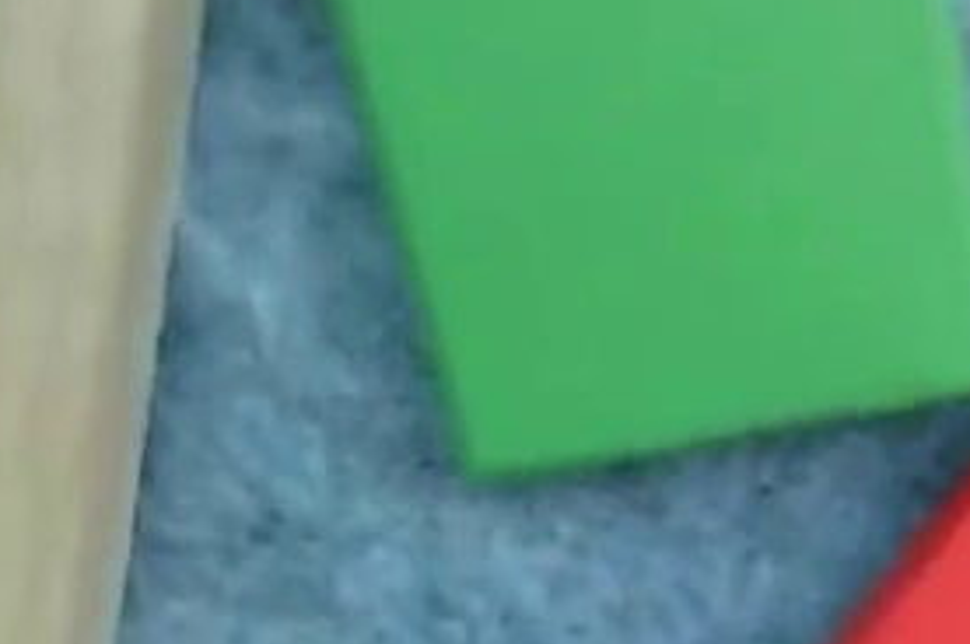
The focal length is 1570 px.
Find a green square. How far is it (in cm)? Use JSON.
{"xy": [660, 54], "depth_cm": 9.0}
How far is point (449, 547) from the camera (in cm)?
11.0
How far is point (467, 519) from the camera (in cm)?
11.0
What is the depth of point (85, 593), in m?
0.103
